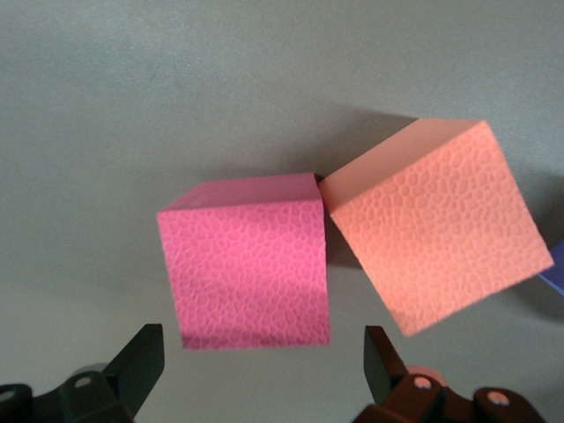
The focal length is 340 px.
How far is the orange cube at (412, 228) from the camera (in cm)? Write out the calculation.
Actual span ≈ 5.9 cm
Endpoints: (355, 256), (514, 179)
Apparent span = √((514 - 355)² + (256 - 179)²) = 177 px
Depth = focal length × actual span / apparent span = 340 × 5.9 / 177 = 11.3 cm
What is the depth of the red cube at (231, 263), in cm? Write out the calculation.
Actual span ≈ 5.9 cm
Endpoints: (167, 267), (325, 258)
Apparent span = √((325 - 167)² + (267 - 258)²) = 158 px
Depth = focal length × actual span / apparent span = 340 × 5.9 / 158 = 12.7 cm
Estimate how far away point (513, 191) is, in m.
0.115
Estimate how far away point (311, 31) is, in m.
0.159
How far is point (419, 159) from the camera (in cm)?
11.3
